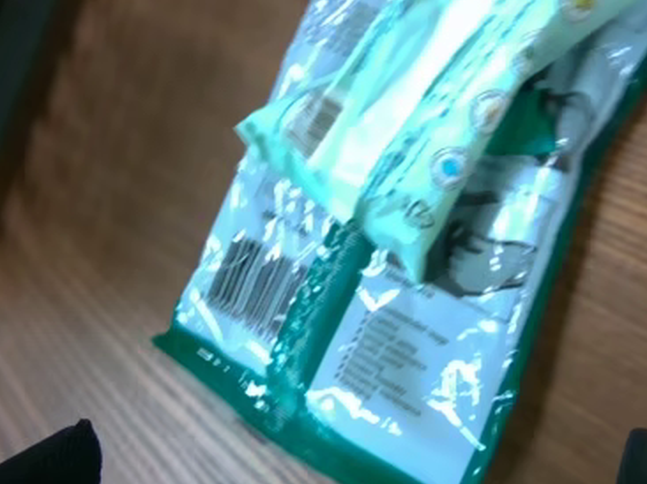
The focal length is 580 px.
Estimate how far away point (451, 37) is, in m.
0.161
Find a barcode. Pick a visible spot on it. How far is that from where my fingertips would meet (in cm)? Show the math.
Where the fingertips would meet: at (357, 457), depth ~ 9.5 cm
Barcode: at (255, 283), depth ~ 22.1 cm
Ahead = object depth - fingertip depth = 22.1 - 9.5 = 12.6 cm
Right of the fingertips ~ -3.9 cm
Down from the fingertips ~ -2.1 cm
Straight-line distance = sqrt(ahead**2 + right**2 + down**2) = sqrt(12.6**2 + (-3.9)**2 + (-2.1)**2) = 13.4 cm
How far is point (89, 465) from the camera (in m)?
0.093
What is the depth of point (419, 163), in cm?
16.7
